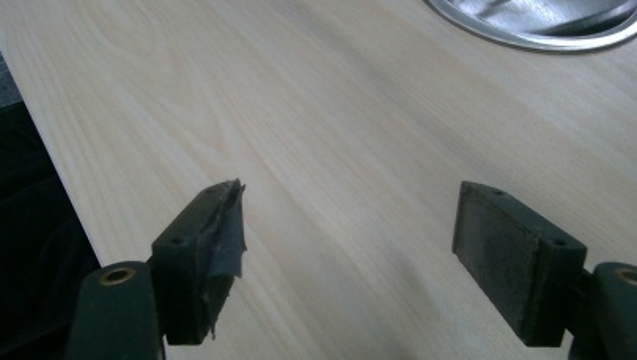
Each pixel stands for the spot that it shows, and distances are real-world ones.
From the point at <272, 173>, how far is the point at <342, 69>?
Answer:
It's about 2.7 inches.
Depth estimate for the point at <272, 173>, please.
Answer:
Roughly 5.8 inches.
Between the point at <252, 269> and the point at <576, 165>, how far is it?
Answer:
approx 5.7 inches
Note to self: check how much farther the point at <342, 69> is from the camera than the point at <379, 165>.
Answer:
That's about 1.1 inches.
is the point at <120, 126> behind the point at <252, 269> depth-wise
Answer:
yes
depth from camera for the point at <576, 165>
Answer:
About 5.9 inches.
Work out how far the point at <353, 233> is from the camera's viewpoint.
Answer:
5.3 inches, roughly.
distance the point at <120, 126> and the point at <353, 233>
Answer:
Approximately 4.7 inches.
